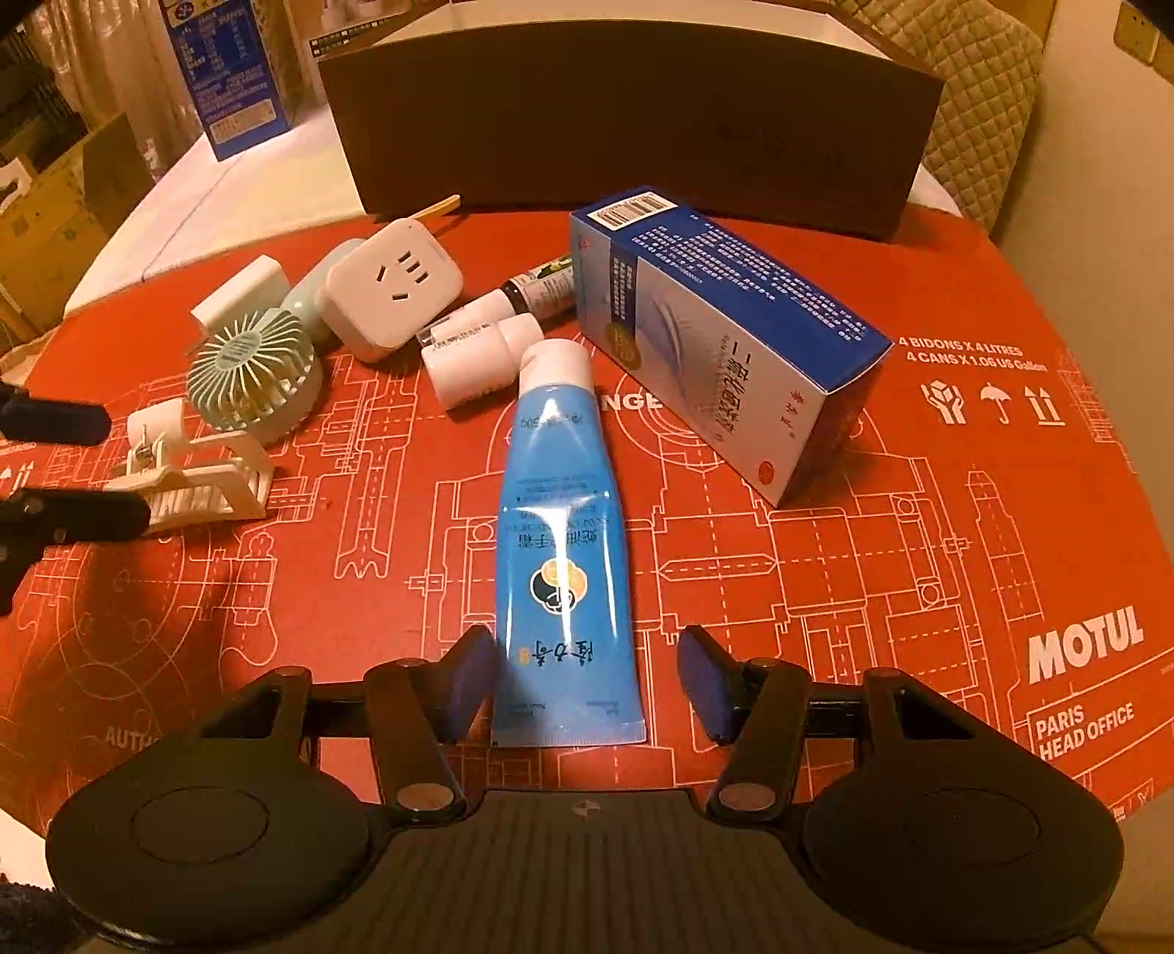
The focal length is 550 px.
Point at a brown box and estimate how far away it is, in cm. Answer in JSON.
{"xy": [632, 125], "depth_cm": 23.7}
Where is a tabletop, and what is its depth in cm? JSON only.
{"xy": [918, 588], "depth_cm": 17.1}
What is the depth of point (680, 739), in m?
0.153
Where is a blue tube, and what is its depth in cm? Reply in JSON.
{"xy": [562, 544], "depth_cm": 17.2}
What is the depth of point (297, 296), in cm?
22.3
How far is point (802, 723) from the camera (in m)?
0.073
